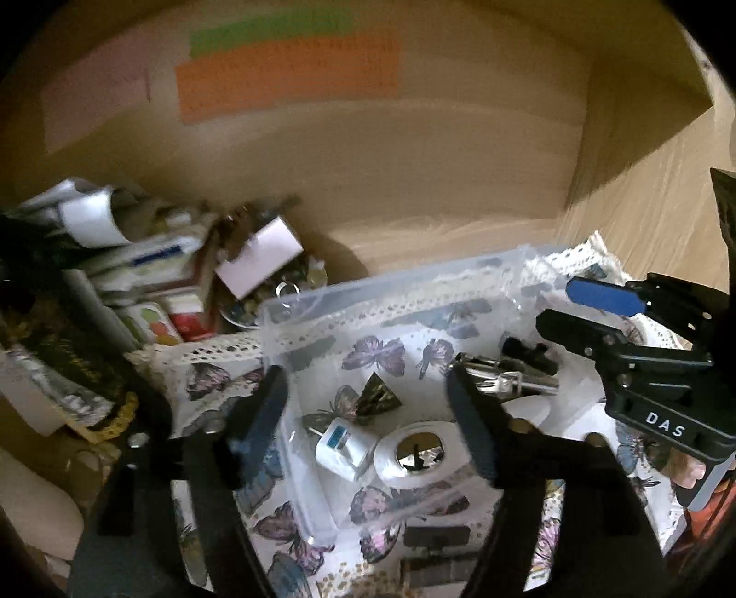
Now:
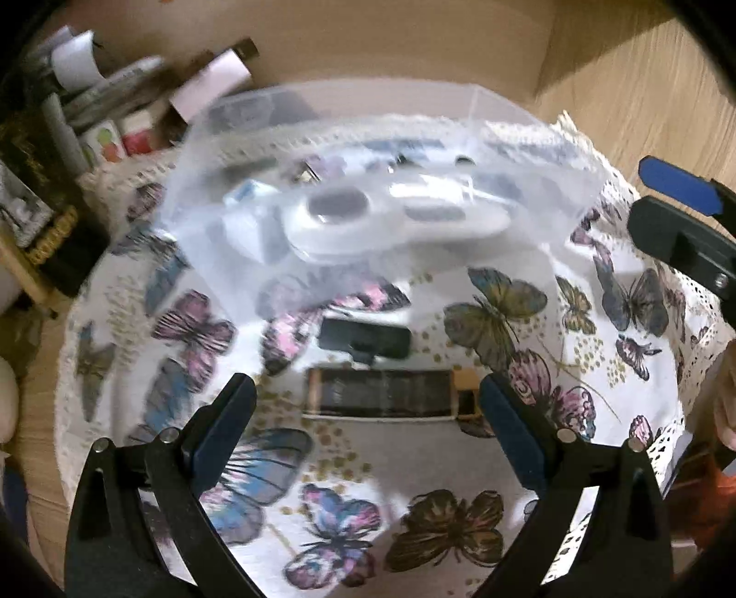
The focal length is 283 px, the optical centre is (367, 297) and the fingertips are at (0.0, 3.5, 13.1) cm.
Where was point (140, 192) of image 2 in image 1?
[198, 369]
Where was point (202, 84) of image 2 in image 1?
[252, 259]
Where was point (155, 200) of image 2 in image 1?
[217, 383]
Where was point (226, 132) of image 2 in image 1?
[286, 322]
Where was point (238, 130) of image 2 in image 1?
[298, 317]
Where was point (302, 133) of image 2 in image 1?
[359, 310]
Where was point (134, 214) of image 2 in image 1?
[195, 391]
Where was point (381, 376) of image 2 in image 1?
[450, 561]
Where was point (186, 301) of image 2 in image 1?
[284, 509]
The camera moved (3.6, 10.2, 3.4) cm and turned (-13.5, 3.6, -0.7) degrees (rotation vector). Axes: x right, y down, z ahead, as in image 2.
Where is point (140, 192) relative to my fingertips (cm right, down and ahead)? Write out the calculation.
Same point in image 1: (198, 369)
Lens distortion: too large to triangulate
Depth ≈ 17.0 cm
Right of the camera ≈ -19.3 cm
Down from the camera ≈ -9.0 cm
From the fingertips = (right, down, depth) − fingertips = (-19.3, -9.0, 17.0) − (0.0, 3.5, 13.1) = (-19.3, -12.5, 3.9) cm
Is that point where the fingertips would close? no
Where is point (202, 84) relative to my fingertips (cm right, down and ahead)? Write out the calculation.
Same point in image 1: (252, 259)
Lens distortion: too large to triangulate
Depth ≈ 15.8 cm
Right of the camera ≈ -14.1 cm
Down from the camera ≈ -18.2 cm
From the fingertips = (right, down, depth) − fingertips = (-14.1, -18.2, 15.8) − (0.0, 3.5, 13.1) = (-14.1, -21.7, 2.7) cm
Is that point where the fingertips would close? no
